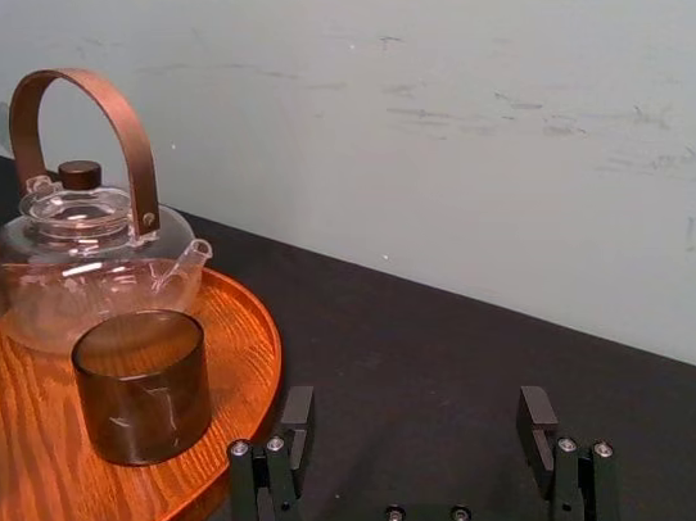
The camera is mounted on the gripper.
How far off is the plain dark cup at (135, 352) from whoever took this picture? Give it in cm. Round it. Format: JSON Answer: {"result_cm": 30}
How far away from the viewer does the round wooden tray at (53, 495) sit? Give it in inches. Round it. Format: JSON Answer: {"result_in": 10}
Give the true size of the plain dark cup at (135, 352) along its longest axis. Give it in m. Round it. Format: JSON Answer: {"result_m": 0.09}
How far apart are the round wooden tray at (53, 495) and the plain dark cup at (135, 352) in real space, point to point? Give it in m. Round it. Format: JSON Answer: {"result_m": 0.08}
